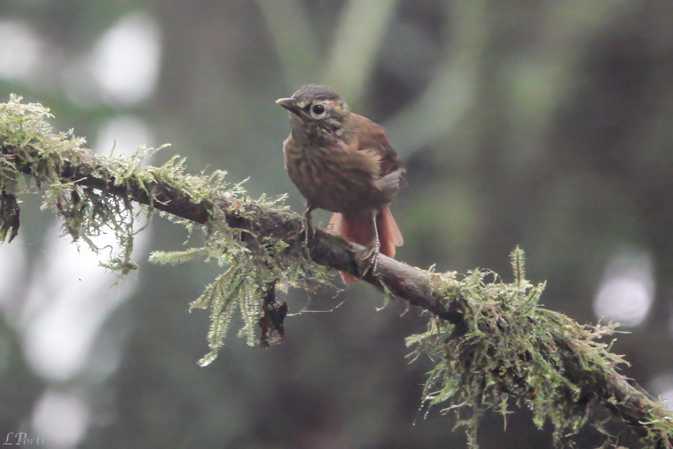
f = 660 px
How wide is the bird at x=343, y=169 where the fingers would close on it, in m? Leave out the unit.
0.059
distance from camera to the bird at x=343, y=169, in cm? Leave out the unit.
37.6
